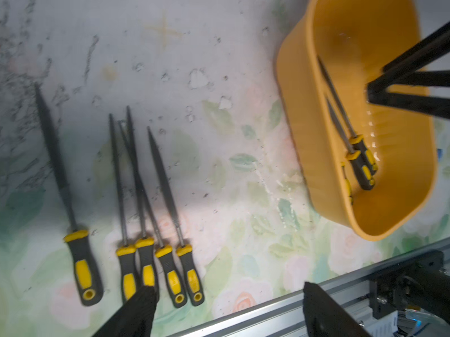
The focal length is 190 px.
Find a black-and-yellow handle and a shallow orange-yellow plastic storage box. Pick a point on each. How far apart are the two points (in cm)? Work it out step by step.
Black-and-yellow handle: pixel (85, 267), depth: about 15.8 cm
Shallow orange-yellow plastic storage box: pixel (357, 33), depth: about 24.1 cm
Offset across the image: about 37.3 cm
Depth offset = 24.1 - 15.8 = 8.3 cm
Distance = sqrt(offset across the image^2 + depth offset^2) = sqrt(37.3^2 + 8.3^2) = 38.2 cm
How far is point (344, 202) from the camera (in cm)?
18.4
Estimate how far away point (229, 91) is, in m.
0.204
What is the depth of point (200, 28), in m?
0.190
